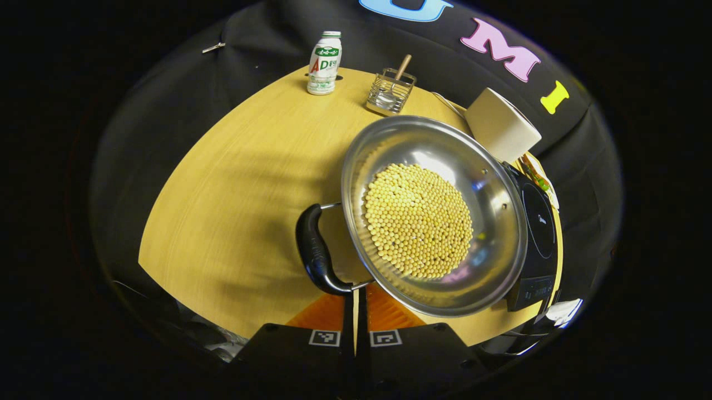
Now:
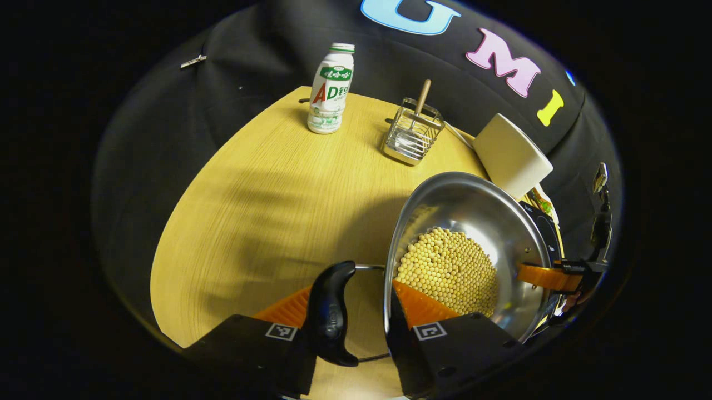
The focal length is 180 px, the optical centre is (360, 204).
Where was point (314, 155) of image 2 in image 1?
[307, 109]
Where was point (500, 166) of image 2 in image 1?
[486, 130]
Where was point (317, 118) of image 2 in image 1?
[313, 83]
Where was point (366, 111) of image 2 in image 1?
[361, 81]
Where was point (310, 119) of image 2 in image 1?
[308, 85]
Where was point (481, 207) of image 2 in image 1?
[443, 146]
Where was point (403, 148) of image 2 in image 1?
[383, 103]
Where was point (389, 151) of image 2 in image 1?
[371, 106]
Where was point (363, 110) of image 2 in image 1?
[359, 80]
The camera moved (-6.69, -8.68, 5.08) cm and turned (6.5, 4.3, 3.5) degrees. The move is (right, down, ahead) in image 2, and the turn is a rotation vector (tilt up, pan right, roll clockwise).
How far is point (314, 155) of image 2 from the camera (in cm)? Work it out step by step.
Match in image 1: (307, 109)
Lens distortion: too large to triangulate
Estimated depth ≈ 25.6 cm
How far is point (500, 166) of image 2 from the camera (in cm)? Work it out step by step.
Match in image 1: (486, 130)
Lens distortion: too large to triangulate
Estimated depth ≈ 34.2 cm
